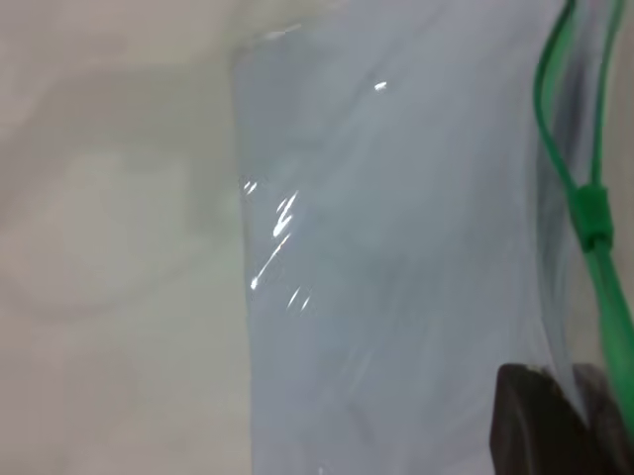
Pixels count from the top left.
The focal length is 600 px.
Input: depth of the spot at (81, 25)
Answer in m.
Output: ~0.433 m
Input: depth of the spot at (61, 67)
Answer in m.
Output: ~0.432 m
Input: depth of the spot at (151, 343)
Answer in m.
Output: ~0.318 m
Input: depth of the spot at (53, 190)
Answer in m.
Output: ~0.395 m
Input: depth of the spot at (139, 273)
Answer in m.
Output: ~0.337 m
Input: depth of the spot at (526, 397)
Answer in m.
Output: ~0.108 m
